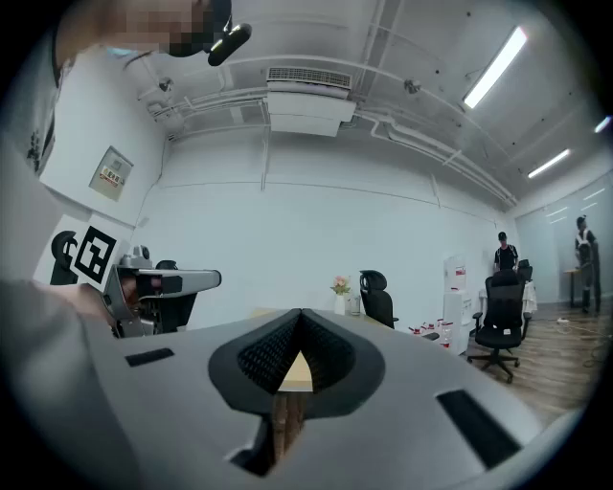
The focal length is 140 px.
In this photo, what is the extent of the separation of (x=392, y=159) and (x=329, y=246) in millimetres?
1777

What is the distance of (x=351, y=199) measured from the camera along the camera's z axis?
1.655 metres

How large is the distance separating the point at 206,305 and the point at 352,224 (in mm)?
1829

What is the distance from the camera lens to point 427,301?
140.7 cm

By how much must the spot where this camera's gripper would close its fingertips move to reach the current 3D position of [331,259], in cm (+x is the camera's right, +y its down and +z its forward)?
(27.7, 14.5, 136.9)

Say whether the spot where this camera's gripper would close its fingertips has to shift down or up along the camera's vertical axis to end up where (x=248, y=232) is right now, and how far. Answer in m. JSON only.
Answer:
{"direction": "up", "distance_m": 0.146}

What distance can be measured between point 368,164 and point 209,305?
8.701ft

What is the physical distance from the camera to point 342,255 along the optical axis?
1.495 meters

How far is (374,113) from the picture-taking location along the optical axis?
50.99 inches

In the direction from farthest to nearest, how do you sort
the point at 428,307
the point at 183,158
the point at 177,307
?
the point at 183,158, the point at 428,307, the point at 177,307

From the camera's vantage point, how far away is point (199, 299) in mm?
1281

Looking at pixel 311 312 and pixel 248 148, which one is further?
pixel 248 148

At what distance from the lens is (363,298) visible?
4.184ft

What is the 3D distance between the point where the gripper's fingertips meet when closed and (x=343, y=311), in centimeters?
100.7

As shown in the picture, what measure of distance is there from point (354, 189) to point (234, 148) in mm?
1731

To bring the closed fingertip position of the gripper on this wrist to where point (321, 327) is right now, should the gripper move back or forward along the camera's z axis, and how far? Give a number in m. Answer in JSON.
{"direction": "back", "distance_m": 0.022}

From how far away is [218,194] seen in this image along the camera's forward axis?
5.090 feet

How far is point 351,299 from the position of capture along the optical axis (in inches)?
47.61

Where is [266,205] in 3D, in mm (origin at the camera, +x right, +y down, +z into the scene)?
(-436, -397, 1562)

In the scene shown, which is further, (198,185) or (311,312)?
(198,185)

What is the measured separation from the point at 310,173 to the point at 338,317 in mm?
1839

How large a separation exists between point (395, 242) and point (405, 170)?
124.8cm

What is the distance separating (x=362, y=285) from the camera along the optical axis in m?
1.126

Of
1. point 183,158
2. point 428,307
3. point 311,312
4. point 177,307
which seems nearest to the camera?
point 311,312

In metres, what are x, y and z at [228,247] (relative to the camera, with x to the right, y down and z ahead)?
(-0.822, 0.071, 1.430)

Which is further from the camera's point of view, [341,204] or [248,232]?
[341,204]

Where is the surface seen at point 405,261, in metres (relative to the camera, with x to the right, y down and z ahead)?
(1.195, 0.252, 1.523)
